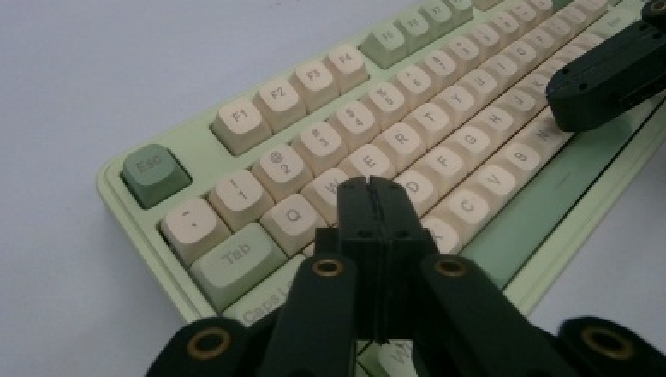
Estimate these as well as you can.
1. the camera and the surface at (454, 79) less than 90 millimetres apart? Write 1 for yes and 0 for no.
0
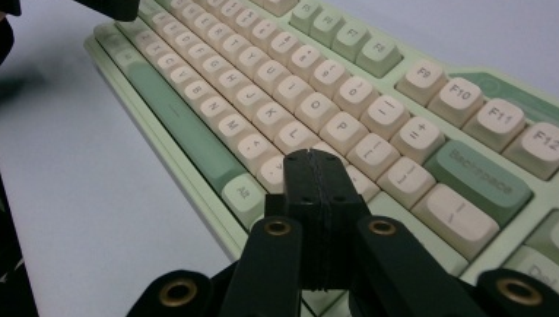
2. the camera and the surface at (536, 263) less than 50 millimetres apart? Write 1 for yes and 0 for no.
0
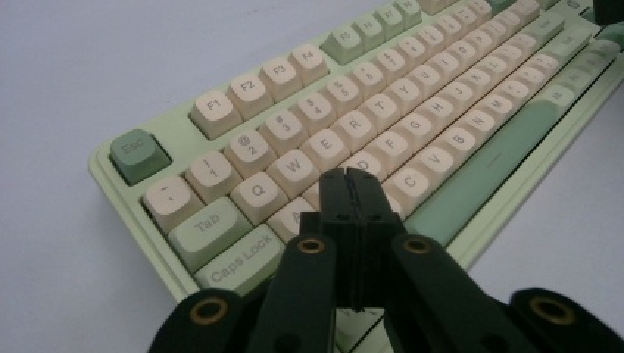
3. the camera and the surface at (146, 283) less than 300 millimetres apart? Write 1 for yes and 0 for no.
1
